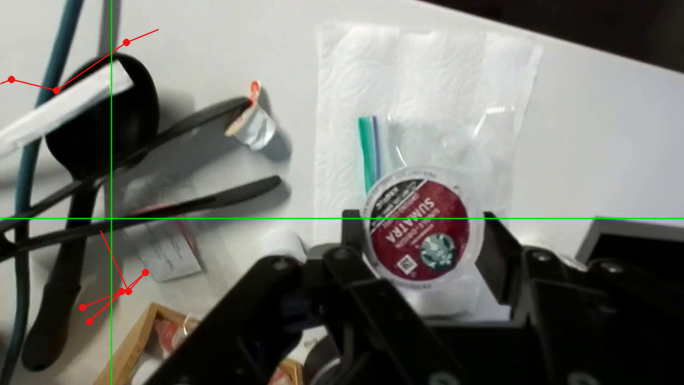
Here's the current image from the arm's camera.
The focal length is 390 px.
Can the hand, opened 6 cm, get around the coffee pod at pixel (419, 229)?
yes

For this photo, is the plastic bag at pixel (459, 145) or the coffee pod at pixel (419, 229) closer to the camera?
the coffee pod

